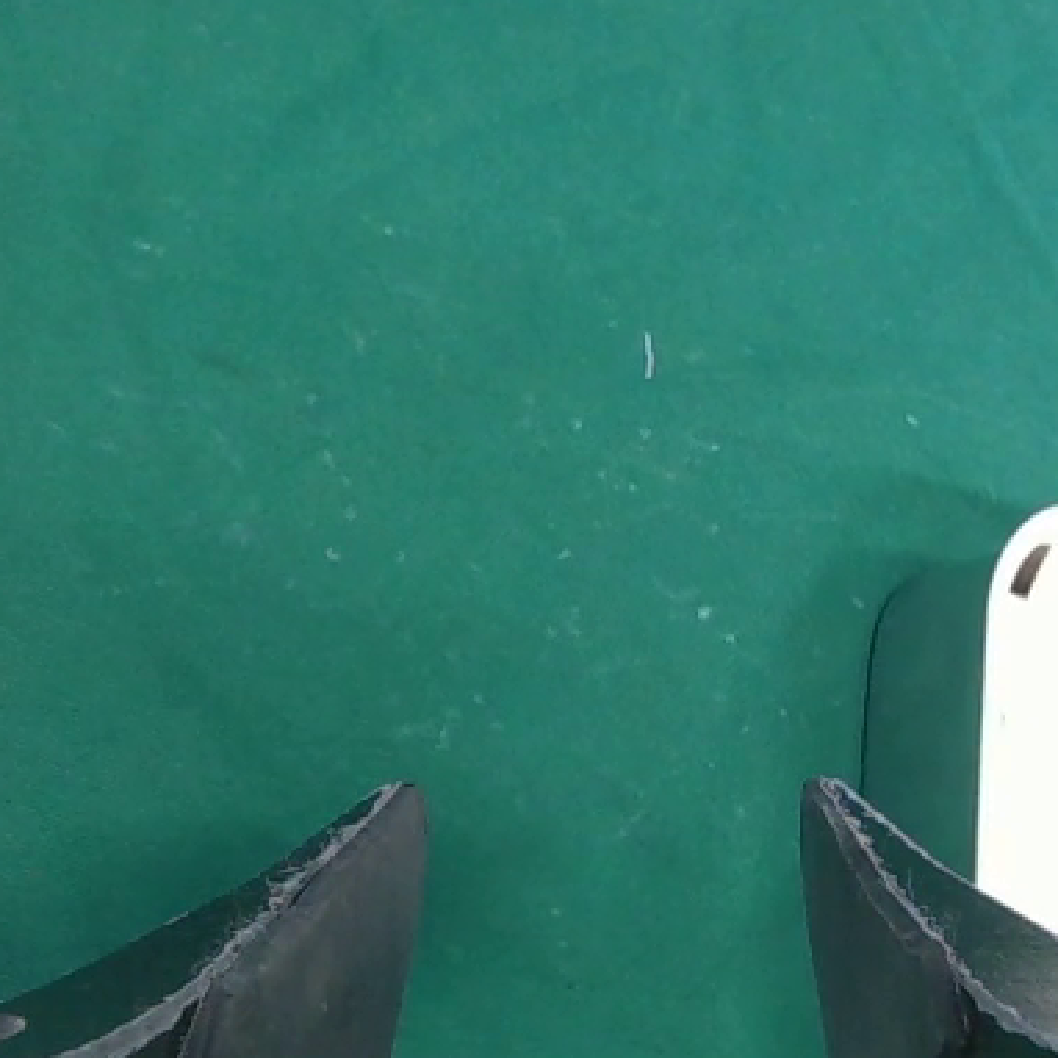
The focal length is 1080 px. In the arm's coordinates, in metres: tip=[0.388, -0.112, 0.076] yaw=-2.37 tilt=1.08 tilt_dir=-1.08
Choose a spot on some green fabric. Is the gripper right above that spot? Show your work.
Green fabric: at (234, 480)
Spot straight below the gripper: (469, 800)
Error right in the picture ≈ -0.046 m
Error up in the picture ≈ 0.055 m
Picture right, in the arm's axes = (cos(yaw), sin(yaw)) = (cos(-2.37), sin(-2.37)) = (-0.717, -0.697)
Picture up, in the arm's axes = (-sin(yaw), cos(yaw)) = (0.697, -0.717)
Move = error right * picture right + error up * picture up = -0.046 * (-0.717, -0.697) + 0.055 * (0.697, -0.717) = (0.071, -0.007) m
Goal = tip + move = (0.388, -0.112) + (0.071, -0.007) = (0.459, -0.119) m
Distance to move = sqrt(0.071^2 + (-0.007)^2) = 0.071 m
Lined up (within 0.02 m)? 0.071 >= 0.02, so no
